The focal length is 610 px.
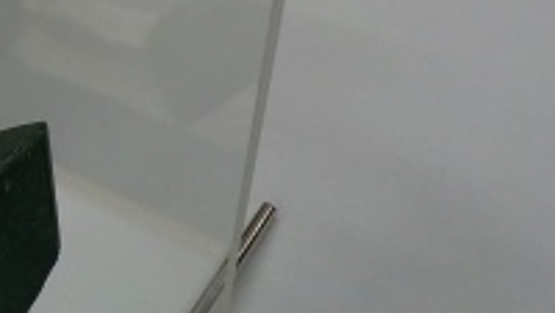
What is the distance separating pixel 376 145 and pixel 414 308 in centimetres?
6.2

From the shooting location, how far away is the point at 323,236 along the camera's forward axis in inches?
7.63

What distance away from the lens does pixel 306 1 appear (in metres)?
0.27

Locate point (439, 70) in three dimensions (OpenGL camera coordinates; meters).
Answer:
(0.066, 0.035, -0.245)

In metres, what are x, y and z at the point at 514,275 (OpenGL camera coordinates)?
(0.073, -0.036, -0.190)

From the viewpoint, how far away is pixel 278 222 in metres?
0.20

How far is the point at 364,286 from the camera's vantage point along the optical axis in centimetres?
18.4

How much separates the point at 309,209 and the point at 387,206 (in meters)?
0.03

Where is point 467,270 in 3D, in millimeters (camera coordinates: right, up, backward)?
(58, -35, -190)

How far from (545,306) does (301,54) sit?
0.13 metres

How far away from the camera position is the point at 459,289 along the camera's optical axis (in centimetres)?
18.6

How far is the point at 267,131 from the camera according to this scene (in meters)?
0.22

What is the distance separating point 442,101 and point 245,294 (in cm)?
11.0

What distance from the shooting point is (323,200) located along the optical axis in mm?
203

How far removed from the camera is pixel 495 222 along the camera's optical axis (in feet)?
0.66

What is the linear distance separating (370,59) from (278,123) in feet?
0.17

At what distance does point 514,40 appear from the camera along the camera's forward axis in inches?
10.27
